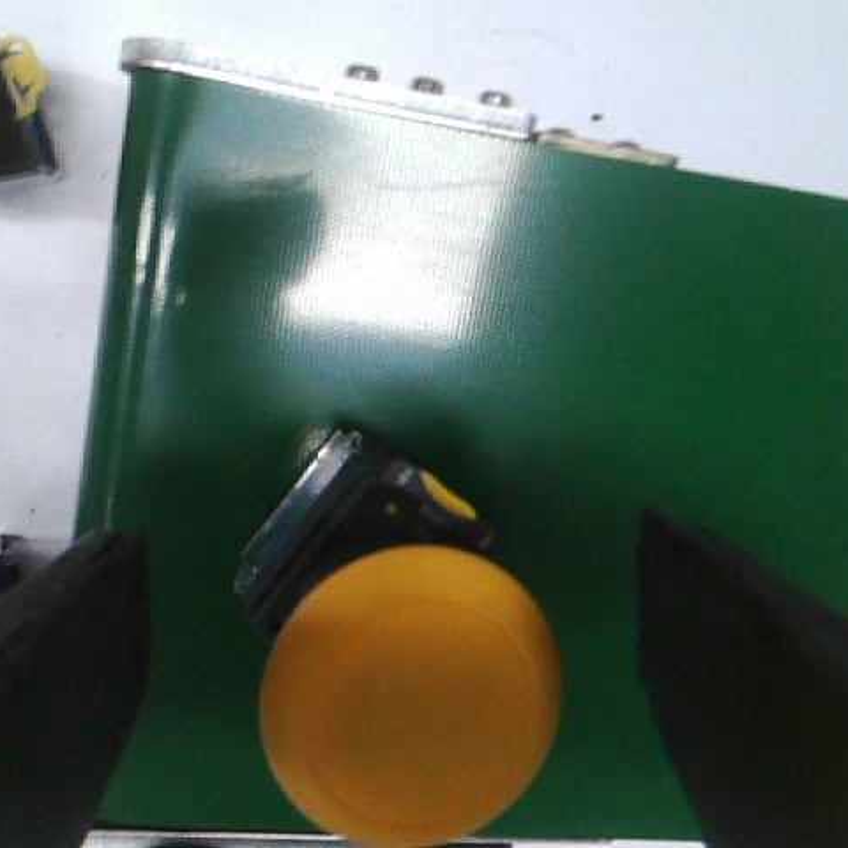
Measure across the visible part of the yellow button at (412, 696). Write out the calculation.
Physical size ≈ 4.1 cm
Edges: (262, 696), (560, 696)
Apparent size = 560 - 262 = 298 px
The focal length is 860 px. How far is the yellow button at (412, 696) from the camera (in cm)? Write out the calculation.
Distance = focal length × physical size / apparent size = 860 × 4.1 / 298 = 11.8 cm
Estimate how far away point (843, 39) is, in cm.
25.3
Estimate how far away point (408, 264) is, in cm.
17.5
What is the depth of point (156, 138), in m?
0.164
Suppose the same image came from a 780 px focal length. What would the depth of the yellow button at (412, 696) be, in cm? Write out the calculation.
Distance = focal length × physical size / apparent size = 780 × 4.1 / 298 = 10.7 cm
